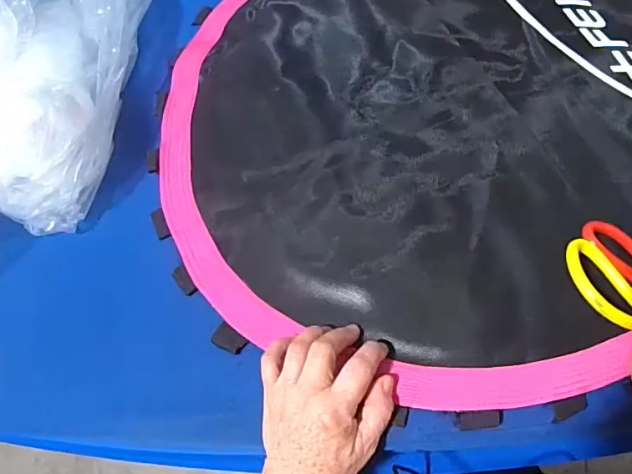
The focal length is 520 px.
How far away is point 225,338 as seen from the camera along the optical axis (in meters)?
0.481

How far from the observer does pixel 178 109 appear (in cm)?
59.7

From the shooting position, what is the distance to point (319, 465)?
38.5cm

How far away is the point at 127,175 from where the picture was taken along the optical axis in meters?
0.573

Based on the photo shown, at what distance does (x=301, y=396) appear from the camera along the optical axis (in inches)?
15.82

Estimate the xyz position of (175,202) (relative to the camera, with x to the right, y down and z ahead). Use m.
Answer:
(-0.153, -0.039, 0.544)

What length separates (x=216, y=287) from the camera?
1.639 feet

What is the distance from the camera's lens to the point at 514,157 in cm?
47.8

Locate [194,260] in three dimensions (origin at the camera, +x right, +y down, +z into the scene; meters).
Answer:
(-0.124, 0.021, 0.514)

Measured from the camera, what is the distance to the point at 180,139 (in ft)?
1.909

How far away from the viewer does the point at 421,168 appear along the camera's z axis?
1.635 ft

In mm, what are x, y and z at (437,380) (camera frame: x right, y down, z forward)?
(102, 122, 420)

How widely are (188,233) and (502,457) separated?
15.56 inches

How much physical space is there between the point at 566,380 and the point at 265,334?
10.76 inches
